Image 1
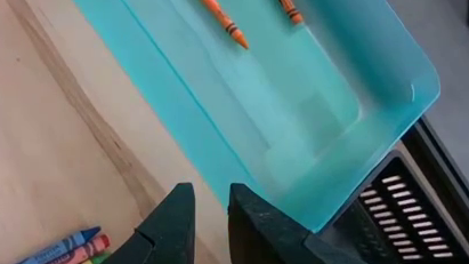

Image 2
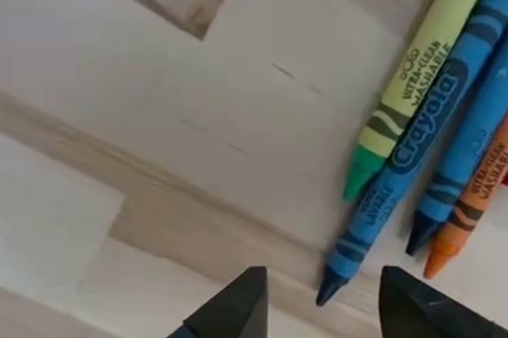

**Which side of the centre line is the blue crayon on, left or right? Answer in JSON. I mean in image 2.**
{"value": "right"}

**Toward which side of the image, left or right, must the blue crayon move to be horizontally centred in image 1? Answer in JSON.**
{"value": "right"}

